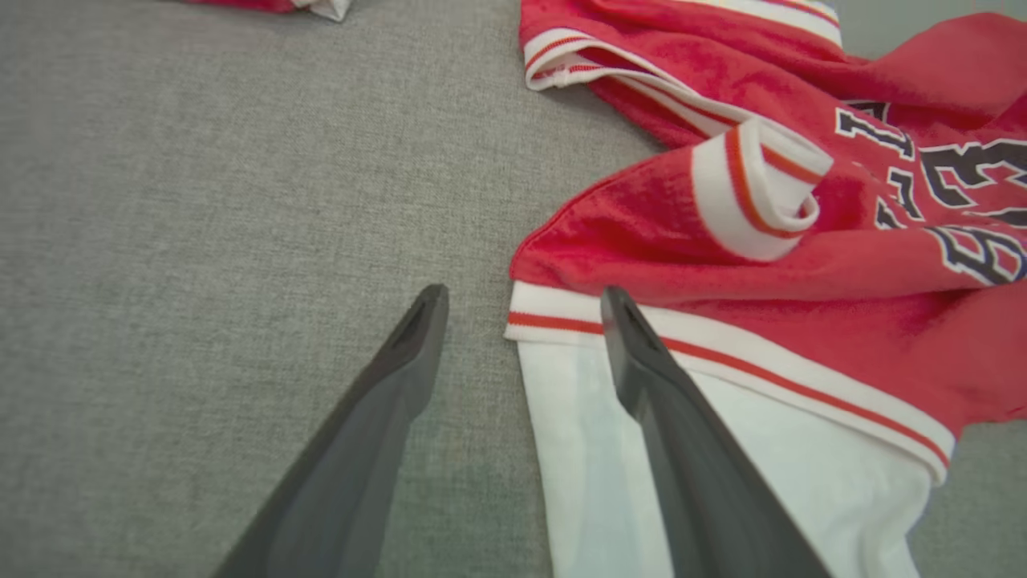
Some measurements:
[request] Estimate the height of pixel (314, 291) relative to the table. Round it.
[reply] 0 cm
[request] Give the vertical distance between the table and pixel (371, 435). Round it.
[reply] 5 cm
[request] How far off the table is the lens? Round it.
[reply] 12 cm
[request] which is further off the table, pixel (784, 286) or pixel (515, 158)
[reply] Pixel (784, 286)
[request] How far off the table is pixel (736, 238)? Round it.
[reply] 3 cm
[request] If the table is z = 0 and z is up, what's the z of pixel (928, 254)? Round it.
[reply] 3 cm
